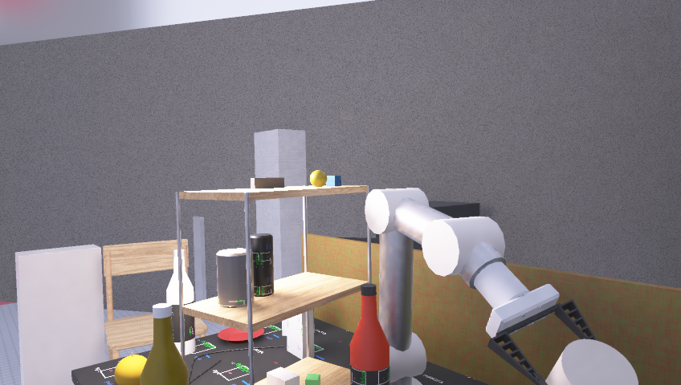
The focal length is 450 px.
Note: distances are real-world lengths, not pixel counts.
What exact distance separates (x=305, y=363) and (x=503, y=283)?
2.232 ft

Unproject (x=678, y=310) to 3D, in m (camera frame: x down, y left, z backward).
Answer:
(0.214, -0.609, -0.816)

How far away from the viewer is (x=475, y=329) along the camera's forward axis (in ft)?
3.754

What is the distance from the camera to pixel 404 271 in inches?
38.22

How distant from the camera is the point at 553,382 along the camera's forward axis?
609 mm

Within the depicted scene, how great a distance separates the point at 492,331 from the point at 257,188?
58.2 cm

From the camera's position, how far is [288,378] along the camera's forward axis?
1021mm

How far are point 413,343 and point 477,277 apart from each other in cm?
34.1

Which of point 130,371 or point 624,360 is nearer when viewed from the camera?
point 624,360

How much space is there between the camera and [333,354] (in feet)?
4.240

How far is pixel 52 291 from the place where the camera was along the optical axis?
2392 millimetres

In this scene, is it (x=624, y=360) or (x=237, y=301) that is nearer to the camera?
(x=624, y=360)

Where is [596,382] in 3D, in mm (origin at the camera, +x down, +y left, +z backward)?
(239, -321, -568)

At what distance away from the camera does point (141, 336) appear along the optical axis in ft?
6.880

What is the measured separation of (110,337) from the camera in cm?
209.4

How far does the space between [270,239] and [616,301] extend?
2.347 ft

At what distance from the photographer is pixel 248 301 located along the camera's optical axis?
0.798m

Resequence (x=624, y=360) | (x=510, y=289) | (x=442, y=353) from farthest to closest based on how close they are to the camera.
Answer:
(x=442, y=353)
(x=510, y=289)
(x=624, y=360)

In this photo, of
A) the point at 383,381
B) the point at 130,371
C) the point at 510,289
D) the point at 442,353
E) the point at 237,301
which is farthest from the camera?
the point at 442,353

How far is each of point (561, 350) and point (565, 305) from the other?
0.352m

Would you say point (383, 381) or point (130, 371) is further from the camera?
point (130, 371)

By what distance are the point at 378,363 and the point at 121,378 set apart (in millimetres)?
651

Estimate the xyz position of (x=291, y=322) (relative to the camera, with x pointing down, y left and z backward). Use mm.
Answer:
(375, 140, -1299)
